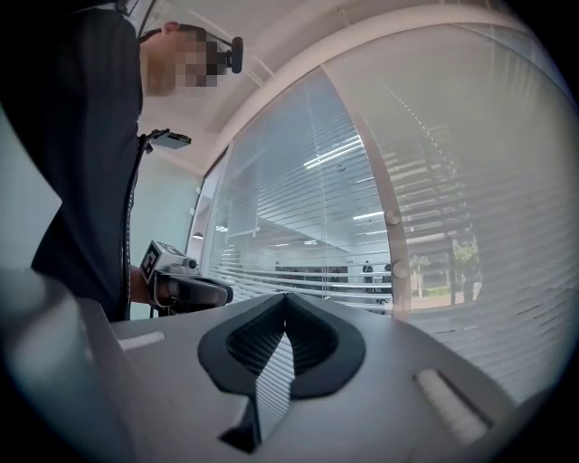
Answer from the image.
Looking at the spot at (368, 253) and the spot at (227, 252), the camera sits closer to the spot at (368, 253).
Looking at the spot at (311, 141) and the spot at (336, 176), what sits nearer the lens is the spot at (336, 176).
As the crow flies, the spot at (368, 253) to the spot at (328, 174) is twenty-five centimetres.
The estimated distance from the spot at (227, 252) to the spot at (311, 141) is sixty-seven centimetres.
Along the optical axis, the spot at (271, 232) is offset behind the spot at (337, 294) by twenty-one centimetres.
